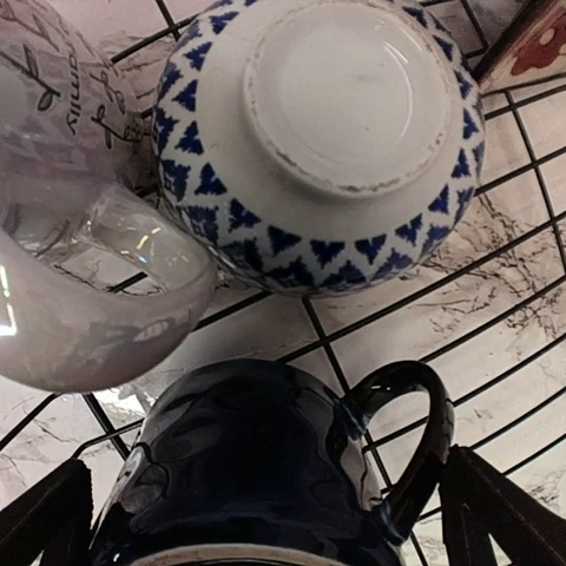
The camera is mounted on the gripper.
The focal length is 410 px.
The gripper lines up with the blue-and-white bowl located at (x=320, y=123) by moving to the right.
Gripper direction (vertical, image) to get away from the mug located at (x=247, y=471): down.
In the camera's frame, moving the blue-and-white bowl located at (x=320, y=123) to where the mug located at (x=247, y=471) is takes 0.016 m to the left, 0.074 m down and 0.005 m back.
